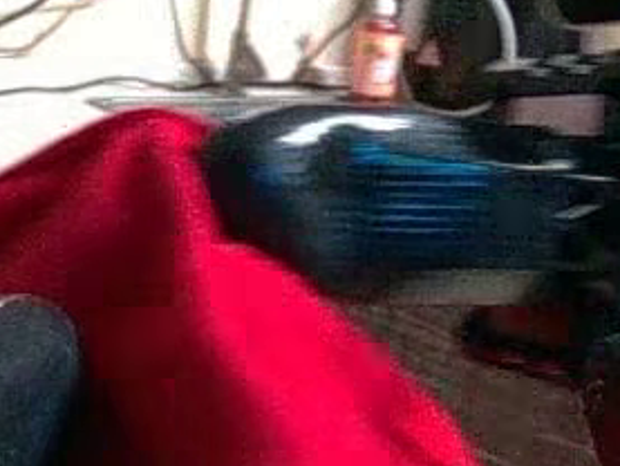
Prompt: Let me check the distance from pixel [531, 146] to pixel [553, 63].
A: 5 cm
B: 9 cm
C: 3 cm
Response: C

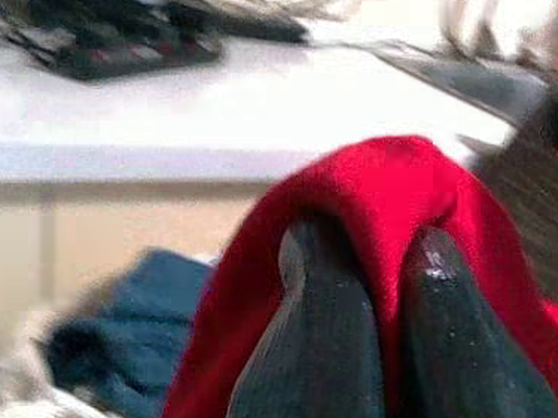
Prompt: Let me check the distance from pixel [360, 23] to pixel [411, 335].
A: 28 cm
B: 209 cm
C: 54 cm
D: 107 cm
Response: D

